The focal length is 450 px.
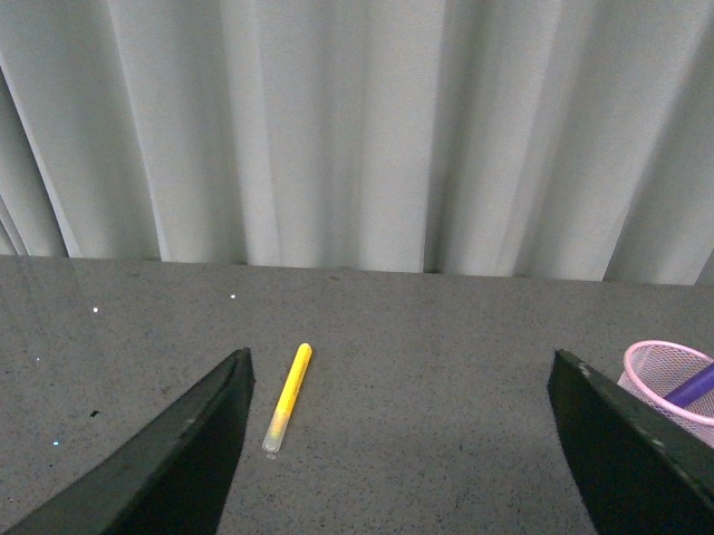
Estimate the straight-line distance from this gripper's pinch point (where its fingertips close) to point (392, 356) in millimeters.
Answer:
411

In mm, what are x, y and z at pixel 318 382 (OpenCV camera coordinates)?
(-40, 113, 464)

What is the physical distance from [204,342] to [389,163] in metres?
0.320

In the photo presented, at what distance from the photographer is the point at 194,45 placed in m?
0.521

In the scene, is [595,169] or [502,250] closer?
[595,169]

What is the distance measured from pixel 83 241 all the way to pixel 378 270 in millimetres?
439

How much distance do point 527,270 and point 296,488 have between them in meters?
0.510

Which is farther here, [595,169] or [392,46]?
[595,169]

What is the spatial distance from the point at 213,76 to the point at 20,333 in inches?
15.02

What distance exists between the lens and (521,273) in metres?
0.710

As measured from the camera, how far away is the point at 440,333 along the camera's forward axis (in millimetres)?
544

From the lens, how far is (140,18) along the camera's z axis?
48.7cm

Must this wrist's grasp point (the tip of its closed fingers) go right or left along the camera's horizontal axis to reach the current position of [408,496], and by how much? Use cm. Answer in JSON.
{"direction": "right", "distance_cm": 3.3}

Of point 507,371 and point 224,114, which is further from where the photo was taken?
point 224,114

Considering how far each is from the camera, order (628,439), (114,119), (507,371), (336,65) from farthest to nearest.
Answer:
1. (114,119)
2. (336,65)
3. (507,371)
4. (628,439)

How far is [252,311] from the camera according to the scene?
1.868 feet

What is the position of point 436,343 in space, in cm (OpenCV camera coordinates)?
(9.5, 8.3, 52.7)

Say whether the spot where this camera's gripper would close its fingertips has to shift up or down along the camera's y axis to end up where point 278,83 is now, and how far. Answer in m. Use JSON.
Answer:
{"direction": "up", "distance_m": 0.246}

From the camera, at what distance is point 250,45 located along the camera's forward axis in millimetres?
500

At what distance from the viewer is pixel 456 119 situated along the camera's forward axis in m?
0.579

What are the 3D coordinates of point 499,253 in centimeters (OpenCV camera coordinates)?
(20.9, -3.0, 65.3)

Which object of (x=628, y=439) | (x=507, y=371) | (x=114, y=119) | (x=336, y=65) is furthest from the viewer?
(x=114, y=119)

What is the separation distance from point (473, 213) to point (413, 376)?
26.7 cm

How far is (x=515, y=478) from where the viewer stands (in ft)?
1.230

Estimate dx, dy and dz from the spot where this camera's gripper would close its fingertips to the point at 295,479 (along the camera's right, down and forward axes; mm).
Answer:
(-60, 149, 265)

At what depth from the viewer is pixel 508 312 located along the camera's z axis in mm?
589

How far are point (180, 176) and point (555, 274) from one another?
0.571 metres
